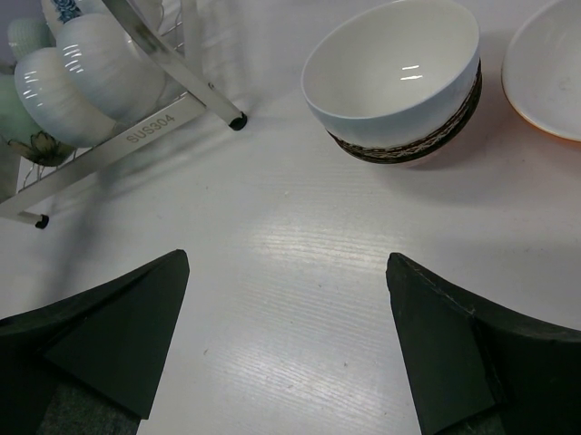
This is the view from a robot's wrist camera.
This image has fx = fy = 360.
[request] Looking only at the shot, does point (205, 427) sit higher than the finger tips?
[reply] no
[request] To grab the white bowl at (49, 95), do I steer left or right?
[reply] left
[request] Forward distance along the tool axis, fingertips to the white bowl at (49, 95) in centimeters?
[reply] about 26.0 cm
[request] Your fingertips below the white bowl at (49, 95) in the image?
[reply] yes
